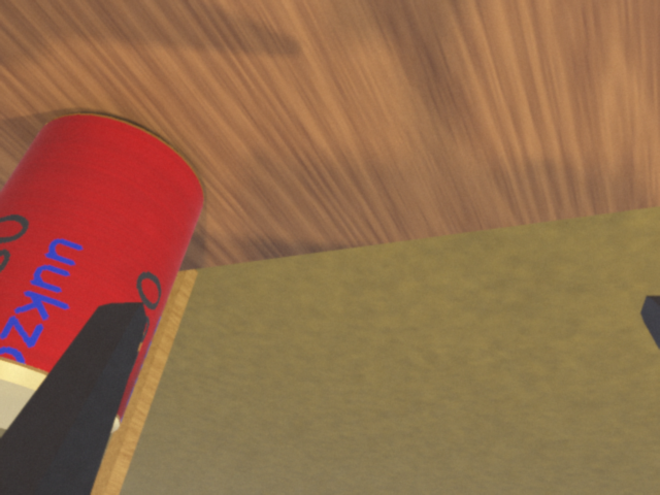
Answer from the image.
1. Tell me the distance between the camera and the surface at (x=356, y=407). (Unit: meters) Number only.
2.655
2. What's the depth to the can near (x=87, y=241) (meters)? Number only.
0.199
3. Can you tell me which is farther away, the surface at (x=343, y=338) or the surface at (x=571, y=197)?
surface at (x=343, y=338)
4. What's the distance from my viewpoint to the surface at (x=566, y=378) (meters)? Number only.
2.074
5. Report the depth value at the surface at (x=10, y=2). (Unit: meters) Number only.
0.197
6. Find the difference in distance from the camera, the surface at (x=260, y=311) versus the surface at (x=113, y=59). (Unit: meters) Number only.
1.843
